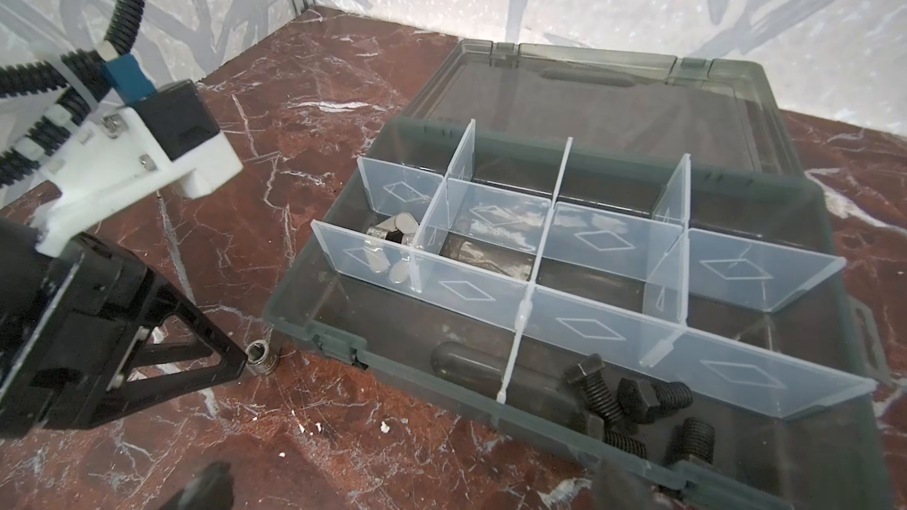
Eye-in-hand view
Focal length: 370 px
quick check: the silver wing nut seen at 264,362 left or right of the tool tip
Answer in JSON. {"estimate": "left"}
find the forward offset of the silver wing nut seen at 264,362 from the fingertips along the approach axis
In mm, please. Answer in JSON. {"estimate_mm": 134}
